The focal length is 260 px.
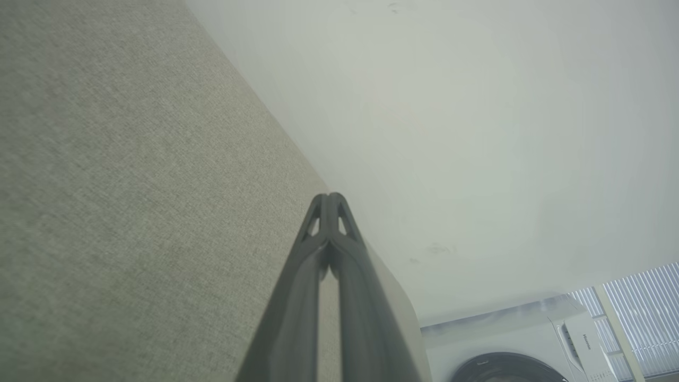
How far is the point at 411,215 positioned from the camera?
784 mm

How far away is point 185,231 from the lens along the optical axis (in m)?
0.181

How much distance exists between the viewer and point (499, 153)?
0.649m

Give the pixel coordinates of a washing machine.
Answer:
[530,345]

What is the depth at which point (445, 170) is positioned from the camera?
0.685 meters

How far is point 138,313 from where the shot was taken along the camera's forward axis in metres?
0.138

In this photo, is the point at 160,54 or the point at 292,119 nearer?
the point at 160,54

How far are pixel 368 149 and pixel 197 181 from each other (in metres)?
0.500

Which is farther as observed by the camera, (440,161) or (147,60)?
(440,161)

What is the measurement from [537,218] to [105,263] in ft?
3.158

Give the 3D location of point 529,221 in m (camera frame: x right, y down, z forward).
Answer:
(0.576, 0.121, 0.774)

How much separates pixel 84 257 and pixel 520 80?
2.339 ft

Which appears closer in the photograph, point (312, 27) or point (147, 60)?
point (147, 60)

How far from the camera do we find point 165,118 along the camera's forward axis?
20.5 centimetres

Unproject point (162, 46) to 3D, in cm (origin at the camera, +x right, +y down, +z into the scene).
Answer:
(-16.6, -12.7, 23.7)

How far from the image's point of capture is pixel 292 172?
350mm

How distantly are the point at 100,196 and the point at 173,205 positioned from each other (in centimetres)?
4.3

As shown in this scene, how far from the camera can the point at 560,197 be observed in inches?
28.21
